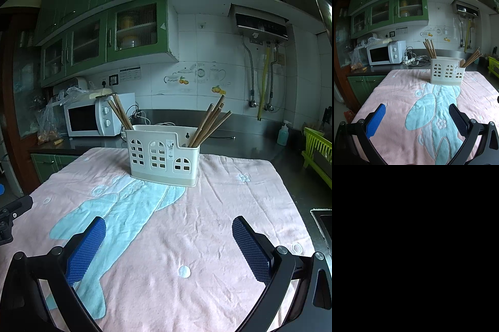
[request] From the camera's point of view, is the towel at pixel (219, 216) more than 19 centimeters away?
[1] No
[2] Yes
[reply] 2
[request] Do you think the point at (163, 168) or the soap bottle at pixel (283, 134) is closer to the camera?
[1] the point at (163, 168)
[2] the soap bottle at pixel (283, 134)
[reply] 1
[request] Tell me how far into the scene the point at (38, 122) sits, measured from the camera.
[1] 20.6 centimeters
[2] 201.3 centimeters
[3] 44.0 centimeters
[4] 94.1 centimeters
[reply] 4
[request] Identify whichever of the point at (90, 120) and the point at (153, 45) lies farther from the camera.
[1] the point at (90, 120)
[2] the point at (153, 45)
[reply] 1
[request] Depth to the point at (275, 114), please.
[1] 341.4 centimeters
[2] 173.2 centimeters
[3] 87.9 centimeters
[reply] 3
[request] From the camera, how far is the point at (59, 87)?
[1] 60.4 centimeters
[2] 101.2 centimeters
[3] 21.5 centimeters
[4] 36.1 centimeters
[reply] 2
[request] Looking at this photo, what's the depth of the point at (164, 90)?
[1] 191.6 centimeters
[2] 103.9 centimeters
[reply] 2
